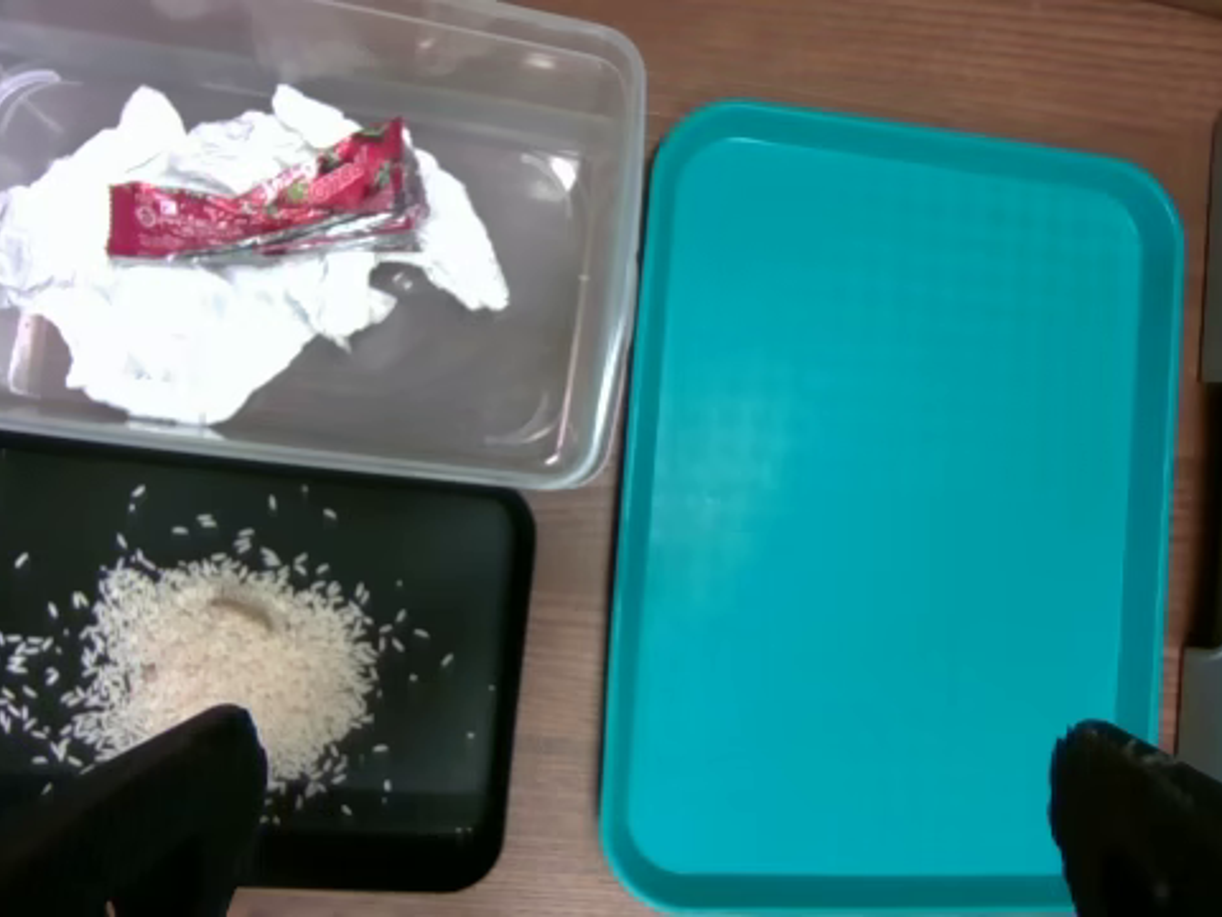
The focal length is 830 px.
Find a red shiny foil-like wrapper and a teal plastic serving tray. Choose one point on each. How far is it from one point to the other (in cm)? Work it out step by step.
Red shiny foil-like wrapper: at (339, 202), depth ≈ 36.3 cm
Teal plastic serving tray: at (894, 500), depth ≈ 44.6 cm
Difference across the image ≈ 29.9 cm
Depth difference = 44.6 - 36.3 = 8.3 cm
Straight-line distance = sqrt(difference across the image^2 + depth difference^2) = sqrt(29.9^2 + 8.3^2) = 31.0 cm
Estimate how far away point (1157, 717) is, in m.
0.455
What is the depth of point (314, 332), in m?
0.390
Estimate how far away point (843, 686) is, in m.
0.438
